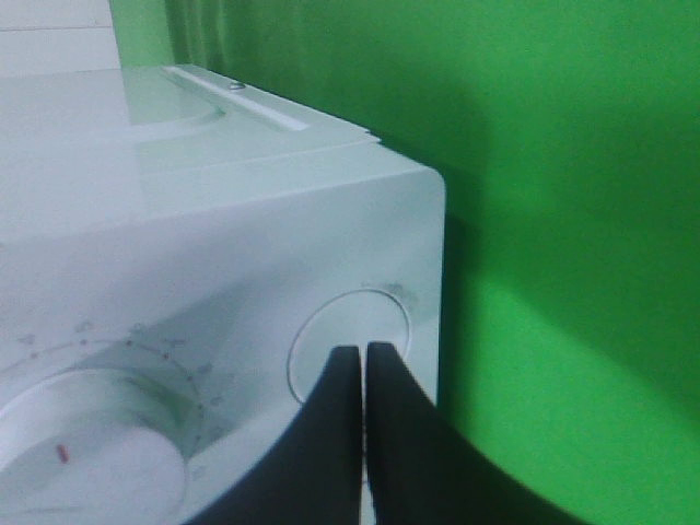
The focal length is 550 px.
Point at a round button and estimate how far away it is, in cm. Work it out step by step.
Location: (358, 317)
Edges: (287, 364), (404, 310)
Size in the image = sqrt((404 - 287)^2 + (364 - 310)^2) = 129 px
Actual size: about 3.4 cm
Depth = focal length * actual size / size in the image = 550 * 3.4 / 129 = 14.5 cm
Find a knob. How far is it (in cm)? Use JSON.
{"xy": [91, 438], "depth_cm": 9.9}
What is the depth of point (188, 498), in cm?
13.0
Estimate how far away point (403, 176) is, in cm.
13.4
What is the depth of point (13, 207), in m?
0.112
